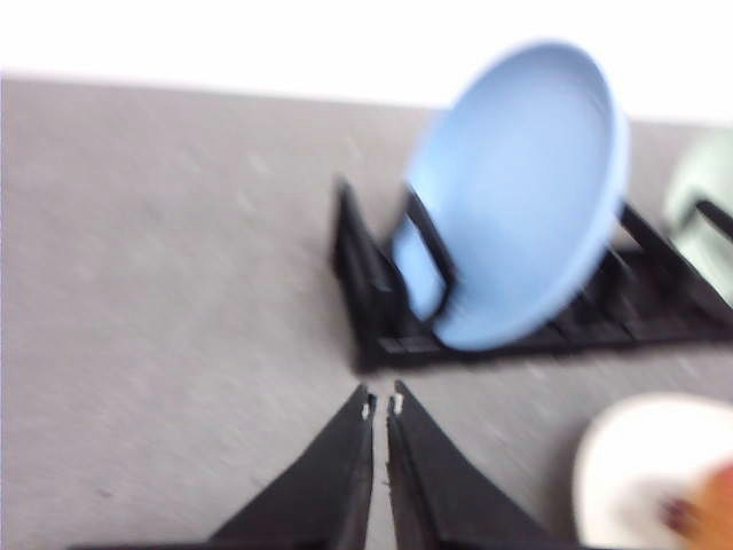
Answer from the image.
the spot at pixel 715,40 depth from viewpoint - 78 cm
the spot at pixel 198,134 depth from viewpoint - 58 cm
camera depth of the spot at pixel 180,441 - 29 cm
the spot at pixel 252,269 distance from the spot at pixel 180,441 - 16 cm
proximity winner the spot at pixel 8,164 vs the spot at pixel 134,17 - the spot at pixel 8,164
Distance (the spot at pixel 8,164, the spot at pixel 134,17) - 24 cm
